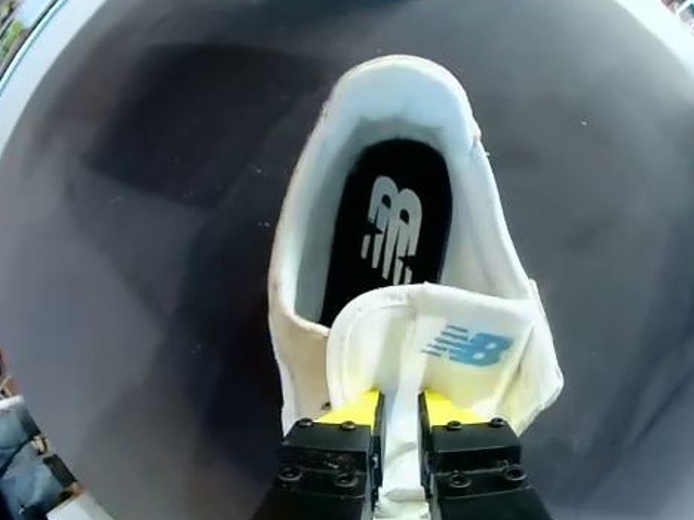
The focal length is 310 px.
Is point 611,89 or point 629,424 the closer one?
point 629,424

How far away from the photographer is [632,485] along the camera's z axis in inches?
5.88

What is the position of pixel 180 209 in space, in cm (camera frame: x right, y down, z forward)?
(-12.5, -3.8, 20.7)

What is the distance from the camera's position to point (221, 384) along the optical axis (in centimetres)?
19.0

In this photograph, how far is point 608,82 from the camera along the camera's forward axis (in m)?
0.198

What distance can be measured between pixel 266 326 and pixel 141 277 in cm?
11.3

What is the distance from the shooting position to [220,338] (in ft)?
0.636

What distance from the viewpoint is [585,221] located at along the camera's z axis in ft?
0.608

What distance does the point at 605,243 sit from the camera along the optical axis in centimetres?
18.2

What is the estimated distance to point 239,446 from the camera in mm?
185

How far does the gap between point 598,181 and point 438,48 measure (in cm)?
17.4

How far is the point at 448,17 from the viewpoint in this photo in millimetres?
214

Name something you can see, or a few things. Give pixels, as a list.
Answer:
- black insole (390,230)

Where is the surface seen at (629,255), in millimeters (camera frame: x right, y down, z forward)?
(229, -8, 179)

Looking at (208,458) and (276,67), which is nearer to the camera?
(208,458)

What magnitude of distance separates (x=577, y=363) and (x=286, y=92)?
30.0 cm

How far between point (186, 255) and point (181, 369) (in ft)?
0.264

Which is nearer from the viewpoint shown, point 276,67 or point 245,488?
point 245,488
